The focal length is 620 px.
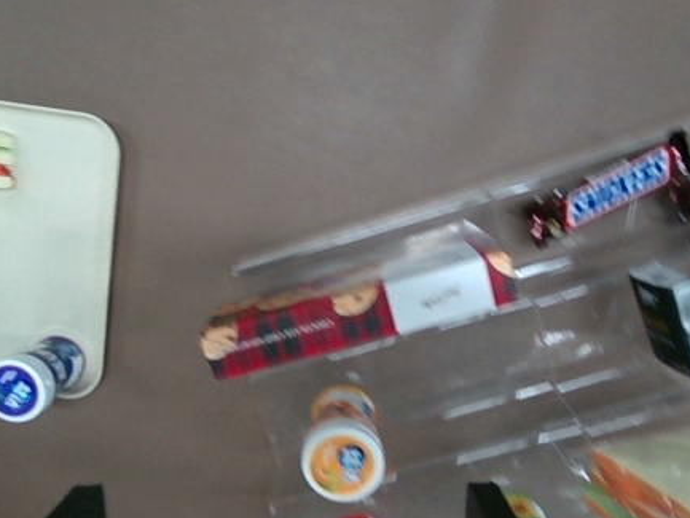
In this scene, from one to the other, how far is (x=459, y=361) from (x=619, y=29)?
317 mm

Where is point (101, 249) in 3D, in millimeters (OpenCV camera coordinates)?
(-225, -9, 560)

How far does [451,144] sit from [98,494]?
0.461 meters

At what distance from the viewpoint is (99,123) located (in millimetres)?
544

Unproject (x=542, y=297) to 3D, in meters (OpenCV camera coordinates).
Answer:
(0.177, 0.035, 0.554)

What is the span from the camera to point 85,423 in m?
0.584

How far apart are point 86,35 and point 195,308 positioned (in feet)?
0.850

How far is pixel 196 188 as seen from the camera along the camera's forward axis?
0.553 meters

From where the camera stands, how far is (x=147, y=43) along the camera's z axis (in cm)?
53.7

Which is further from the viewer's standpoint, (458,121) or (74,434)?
(74,434)

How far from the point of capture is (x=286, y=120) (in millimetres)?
543

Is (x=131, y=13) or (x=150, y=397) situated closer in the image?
(x=131, y=13)

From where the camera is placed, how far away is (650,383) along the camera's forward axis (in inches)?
22.11

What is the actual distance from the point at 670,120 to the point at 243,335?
405 mm

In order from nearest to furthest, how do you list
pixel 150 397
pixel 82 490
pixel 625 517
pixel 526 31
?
pixel 82 490
pixel 625 517
pixel 526 31
pixel 150 397

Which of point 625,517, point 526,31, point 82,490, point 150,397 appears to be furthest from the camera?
point 150,397

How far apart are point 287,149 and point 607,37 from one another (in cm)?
28.9

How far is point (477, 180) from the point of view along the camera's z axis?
546 mm

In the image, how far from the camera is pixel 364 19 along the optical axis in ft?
1.742

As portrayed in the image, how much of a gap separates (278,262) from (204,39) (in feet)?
0.672

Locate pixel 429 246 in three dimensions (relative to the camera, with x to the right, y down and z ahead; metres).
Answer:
(0.073, -0.011, 0.537)

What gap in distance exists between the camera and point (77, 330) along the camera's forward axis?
0.571 meters

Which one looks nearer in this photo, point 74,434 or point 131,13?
point 131,13
